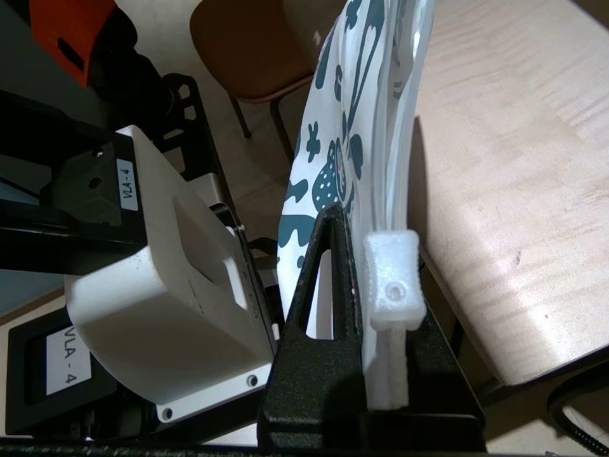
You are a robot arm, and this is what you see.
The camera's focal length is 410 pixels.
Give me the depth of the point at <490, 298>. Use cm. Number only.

26.4

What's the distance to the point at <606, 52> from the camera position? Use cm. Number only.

31.3

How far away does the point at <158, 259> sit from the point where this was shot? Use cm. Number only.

23.9

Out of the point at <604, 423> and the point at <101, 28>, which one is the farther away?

point at <604, 423>

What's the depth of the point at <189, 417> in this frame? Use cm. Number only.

41.0

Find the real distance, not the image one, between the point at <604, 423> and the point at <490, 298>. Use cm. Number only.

80.8

